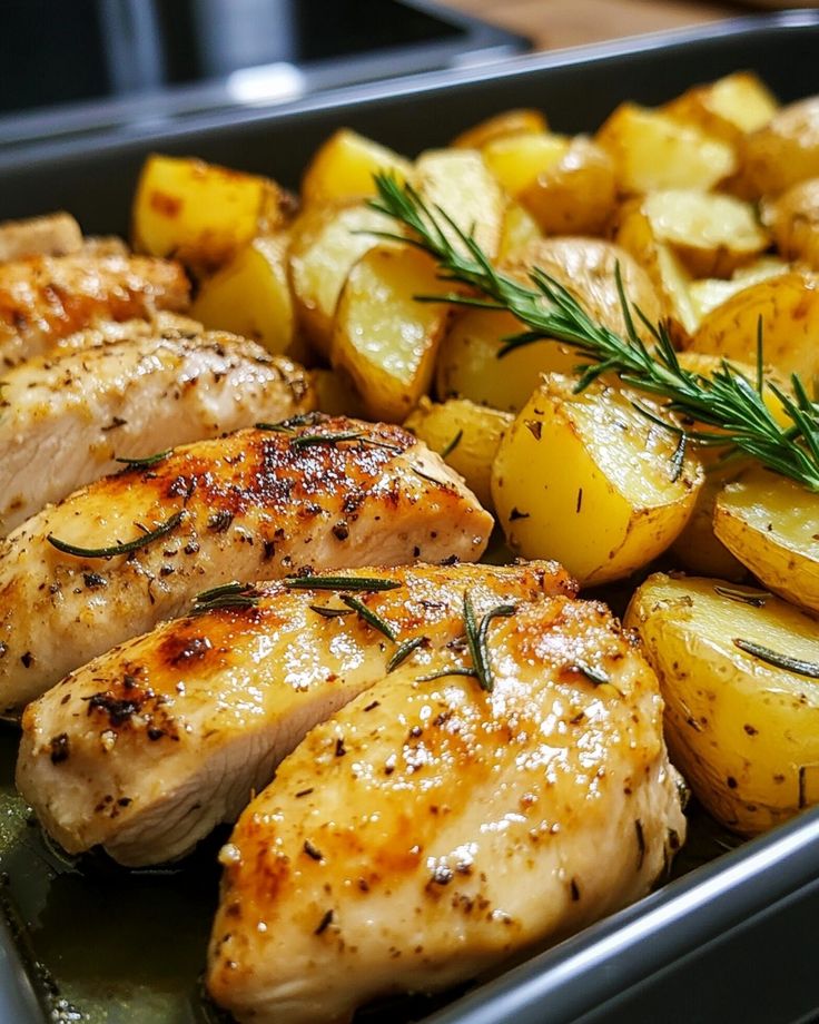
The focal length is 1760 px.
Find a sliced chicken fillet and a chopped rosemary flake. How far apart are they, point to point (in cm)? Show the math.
Sliced chicken fillet: at (226, 700), depth ≈ 33.1 cm
Chopped rosemary flake: at (118, 545), depth ≈ 36.3 cm
Difference in the image plane ≈ 3.8 cm
Depth difference = 36.3 − 33.1 = 3.2 cm
Straight-line distance = √(difference in the image plane² + depth difference²) = √(3.8² + 3.2²) = 5.0 cm
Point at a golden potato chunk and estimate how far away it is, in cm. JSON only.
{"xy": [592, 481], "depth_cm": 38.0}
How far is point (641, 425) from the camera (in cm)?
39.4
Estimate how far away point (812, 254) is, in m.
0.487
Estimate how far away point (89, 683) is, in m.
0.338
